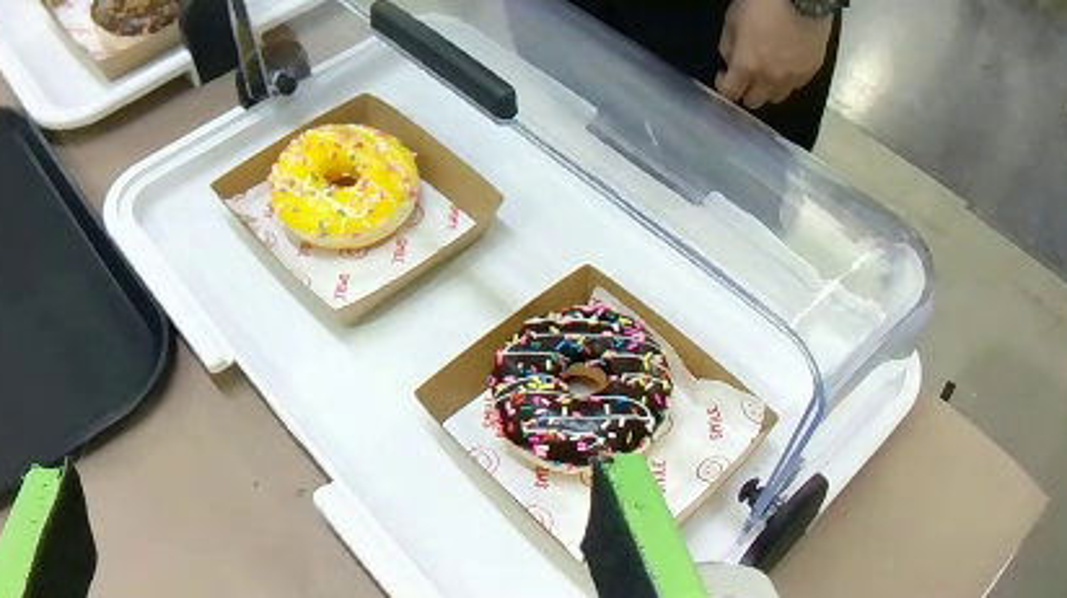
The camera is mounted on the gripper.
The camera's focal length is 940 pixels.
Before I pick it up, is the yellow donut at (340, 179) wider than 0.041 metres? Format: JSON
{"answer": true}

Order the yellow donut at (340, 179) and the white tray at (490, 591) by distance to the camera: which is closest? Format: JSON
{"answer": "white tray"}

